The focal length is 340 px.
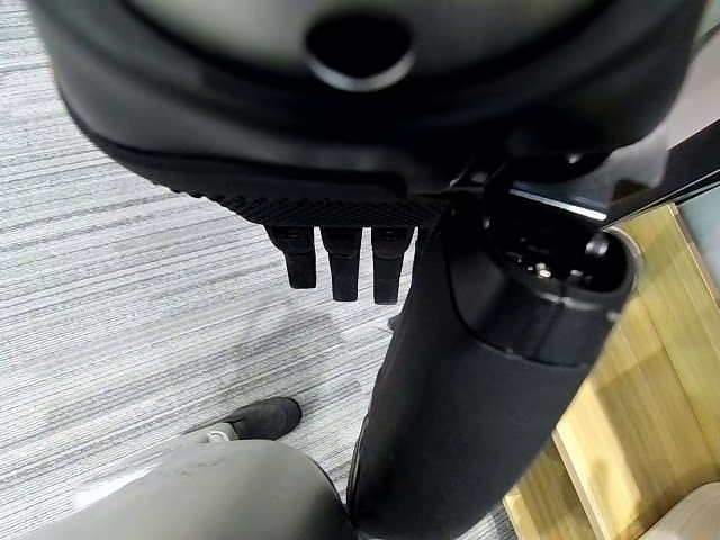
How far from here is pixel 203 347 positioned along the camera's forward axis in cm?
51.9

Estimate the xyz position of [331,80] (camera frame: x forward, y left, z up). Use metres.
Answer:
(0.045, 0.006, 0.027)

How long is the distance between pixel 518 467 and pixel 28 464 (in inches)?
26.19

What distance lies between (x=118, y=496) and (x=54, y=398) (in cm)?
55.1

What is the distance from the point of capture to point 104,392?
484 millimetres

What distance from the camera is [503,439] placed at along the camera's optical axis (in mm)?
65

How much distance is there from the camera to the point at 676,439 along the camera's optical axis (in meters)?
0.42

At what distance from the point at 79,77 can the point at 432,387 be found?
7.3cm

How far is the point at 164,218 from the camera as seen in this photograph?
0.53 metres

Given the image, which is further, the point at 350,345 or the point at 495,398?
the point at 350,345

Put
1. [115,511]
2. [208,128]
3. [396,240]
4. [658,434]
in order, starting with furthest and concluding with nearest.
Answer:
[658,434] → [396,240] → [115,511] → [208,128]

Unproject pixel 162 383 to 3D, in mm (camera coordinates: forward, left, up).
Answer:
(501, 315, -146)

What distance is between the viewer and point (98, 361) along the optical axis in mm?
487

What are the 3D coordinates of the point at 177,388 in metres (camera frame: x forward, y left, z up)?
(0.504, 0.295, -0.156)

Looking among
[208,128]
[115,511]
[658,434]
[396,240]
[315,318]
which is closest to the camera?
[208,128]

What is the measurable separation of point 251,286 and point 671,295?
59.9 centimetres

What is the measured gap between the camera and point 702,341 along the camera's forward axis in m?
0.44

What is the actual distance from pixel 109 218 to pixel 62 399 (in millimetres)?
266

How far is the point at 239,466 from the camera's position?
9.4cm

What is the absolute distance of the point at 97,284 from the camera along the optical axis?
0.50 metres

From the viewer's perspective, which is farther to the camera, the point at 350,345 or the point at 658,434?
the point at 350,345

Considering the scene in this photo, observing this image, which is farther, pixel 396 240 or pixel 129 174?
pixel 129 174

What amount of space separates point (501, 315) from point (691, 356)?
1.827 feet
